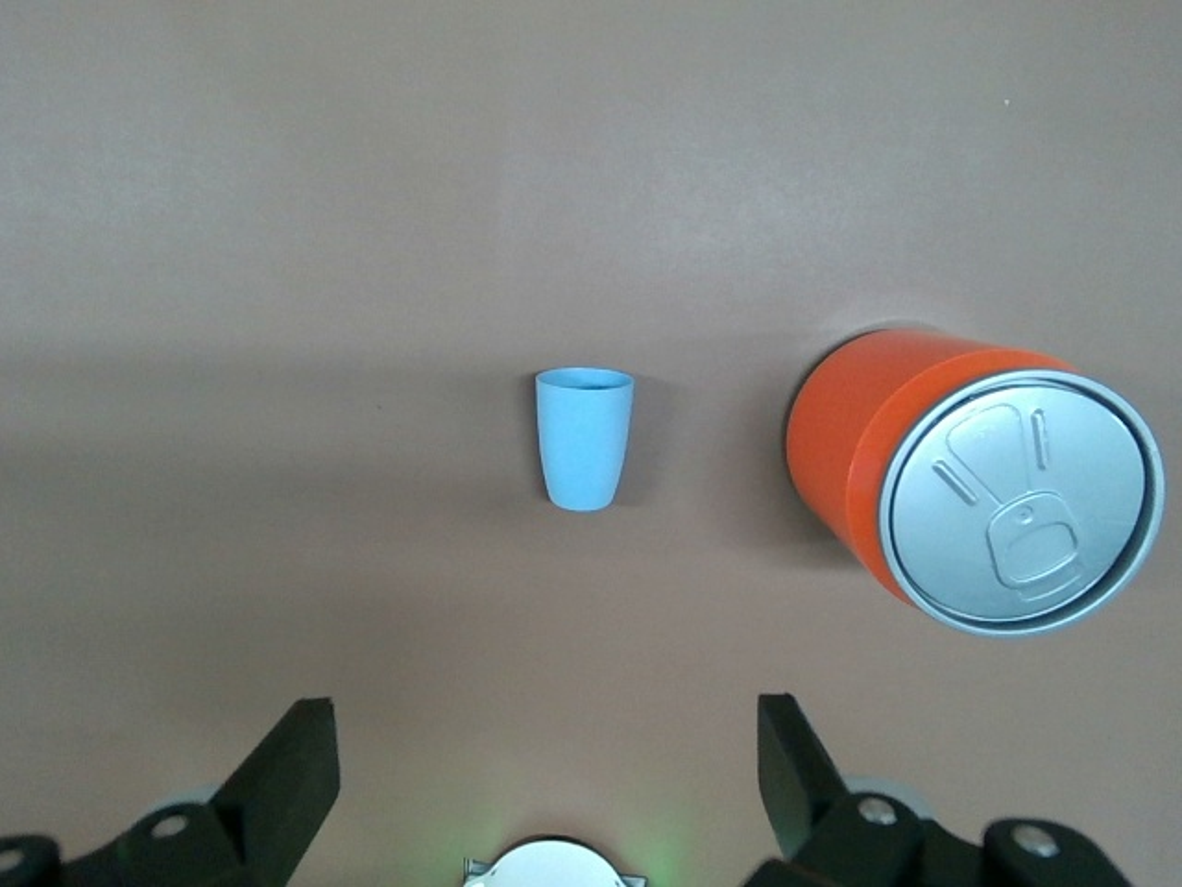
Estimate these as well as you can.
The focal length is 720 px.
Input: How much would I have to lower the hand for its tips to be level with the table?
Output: Roughly 18.1 inches.
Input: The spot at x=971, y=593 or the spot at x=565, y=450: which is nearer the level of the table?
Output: The spot at x=565, y=450.
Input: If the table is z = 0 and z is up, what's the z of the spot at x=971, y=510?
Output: Roughly 7.9 inches.
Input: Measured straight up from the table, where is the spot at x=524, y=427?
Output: Roughly 0.0 inches.
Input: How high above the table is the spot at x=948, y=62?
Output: Roughly 0.0 inches.
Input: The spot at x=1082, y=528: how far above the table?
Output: Roughly 7.8 inches.
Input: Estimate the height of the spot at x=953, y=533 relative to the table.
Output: Roughly 7.9 inches.
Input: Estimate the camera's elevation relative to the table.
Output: Roughly 23.8 inches.
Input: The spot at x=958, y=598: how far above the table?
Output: Roughly 7.9 inches.
